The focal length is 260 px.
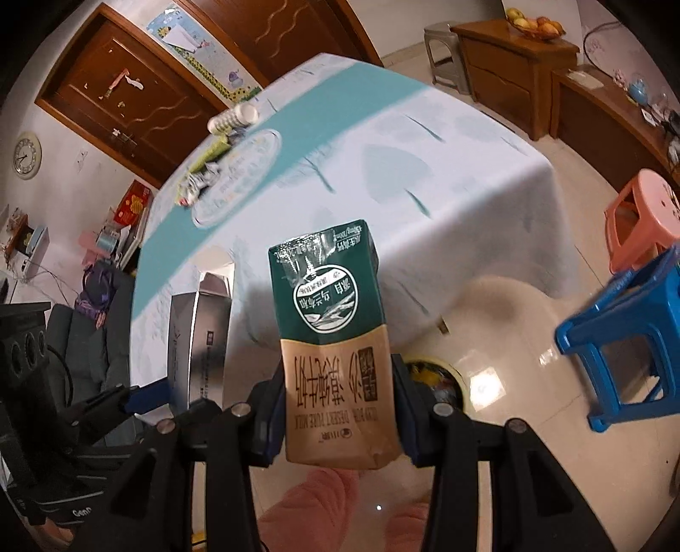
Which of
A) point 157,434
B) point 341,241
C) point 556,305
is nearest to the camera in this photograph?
point 157,434

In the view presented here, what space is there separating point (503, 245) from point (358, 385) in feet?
0.833

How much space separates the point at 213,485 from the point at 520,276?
385 millimetres

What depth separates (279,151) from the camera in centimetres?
31.7

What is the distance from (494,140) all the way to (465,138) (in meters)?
0.028

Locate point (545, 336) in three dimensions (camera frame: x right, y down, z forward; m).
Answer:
(0.617, 0.134, 0.598)

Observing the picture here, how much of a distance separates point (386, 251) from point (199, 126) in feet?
7.319

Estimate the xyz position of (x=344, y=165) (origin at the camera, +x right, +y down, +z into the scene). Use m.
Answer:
(0.004, -0.129, 0.243)

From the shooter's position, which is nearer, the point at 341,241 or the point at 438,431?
the point at 438,431

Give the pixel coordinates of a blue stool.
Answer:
(629,335)

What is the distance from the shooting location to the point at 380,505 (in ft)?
2.083

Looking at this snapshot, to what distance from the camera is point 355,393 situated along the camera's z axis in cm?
9.4

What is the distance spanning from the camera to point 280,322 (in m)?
0.110

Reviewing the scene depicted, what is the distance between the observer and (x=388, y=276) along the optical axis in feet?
0.666

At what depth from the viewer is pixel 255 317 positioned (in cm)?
22.9

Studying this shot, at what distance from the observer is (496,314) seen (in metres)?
0.696

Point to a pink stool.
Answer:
[641,216]

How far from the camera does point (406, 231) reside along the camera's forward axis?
0.186m
